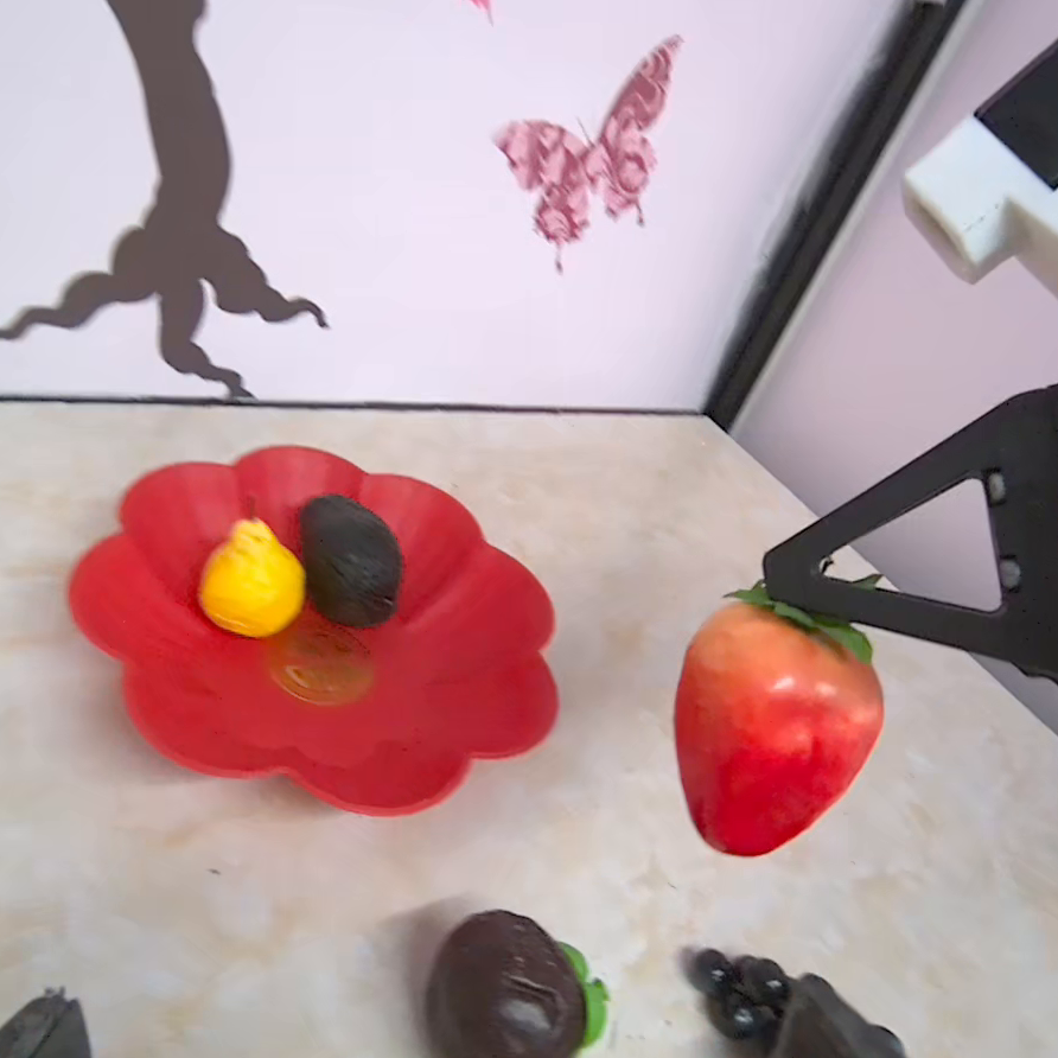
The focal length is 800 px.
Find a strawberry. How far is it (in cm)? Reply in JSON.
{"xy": [779, 707], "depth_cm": 23.6}
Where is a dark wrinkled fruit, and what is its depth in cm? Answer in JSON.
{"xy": [352, 559], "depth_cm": 44.3}
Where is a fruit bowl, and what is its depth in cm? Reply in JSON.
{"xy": [368, 713], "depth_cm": 43.0}
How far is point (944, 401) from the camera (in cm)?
72.1
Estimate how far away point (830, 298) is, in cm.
80.8
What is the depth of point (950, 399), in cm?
71.9
